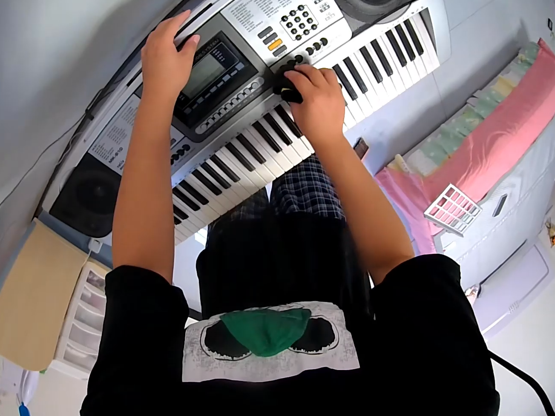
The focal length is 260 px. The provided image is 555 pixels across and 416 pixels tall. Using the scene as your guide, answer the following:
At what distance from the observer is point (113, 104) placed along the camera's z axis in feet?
1.100

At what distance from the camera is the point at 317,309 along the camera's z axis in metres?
0.269

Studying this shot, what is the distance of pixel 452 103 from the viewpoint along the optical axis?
46.71 inches

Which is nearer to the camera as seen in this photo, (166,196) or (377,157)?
(166,196)

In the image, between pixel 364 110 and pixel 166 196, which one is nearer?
pixel 166 196

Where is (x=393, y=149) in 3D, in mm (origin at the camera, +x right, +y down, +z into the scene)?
(644, -310, 1313)

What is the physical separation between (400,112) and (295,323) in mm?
1301

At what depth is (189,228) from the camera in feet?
2.012

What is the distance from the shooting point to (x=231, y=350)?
21.2cm

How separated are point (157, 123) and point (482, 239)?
6.380 feet

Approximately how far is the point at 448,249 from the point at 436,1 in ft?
4.479

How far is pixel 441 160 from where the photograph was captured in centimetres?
111.4

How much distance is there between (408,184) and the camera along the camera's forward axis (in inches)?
45.36

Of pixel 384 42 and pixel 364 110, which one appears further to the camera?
pixel 364 110

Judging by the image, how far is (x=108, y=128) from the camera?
0.358 meters

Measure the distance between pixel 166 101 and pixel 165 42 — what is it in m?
0.079

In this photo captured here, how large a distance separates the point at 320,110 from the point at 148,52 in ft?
0.801

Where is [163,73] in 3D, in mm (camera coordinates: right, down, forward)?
(-133, -160, 258)

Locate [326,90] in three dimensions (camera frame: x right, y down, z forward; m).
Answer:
(0.072, -0.162, 0.332)

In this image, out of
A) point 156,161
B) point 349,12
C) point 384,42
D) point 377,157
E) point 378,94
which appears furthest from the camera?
point 377,157

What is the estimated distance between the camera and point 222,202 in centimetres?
58.2

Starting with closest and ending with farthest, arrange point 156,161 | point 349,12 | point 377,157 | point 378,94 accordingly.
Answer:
1. point 156,161
2. point 349,12
3. point 378,94
4. point 377,157

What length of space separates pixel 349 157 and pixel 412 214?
1.043m
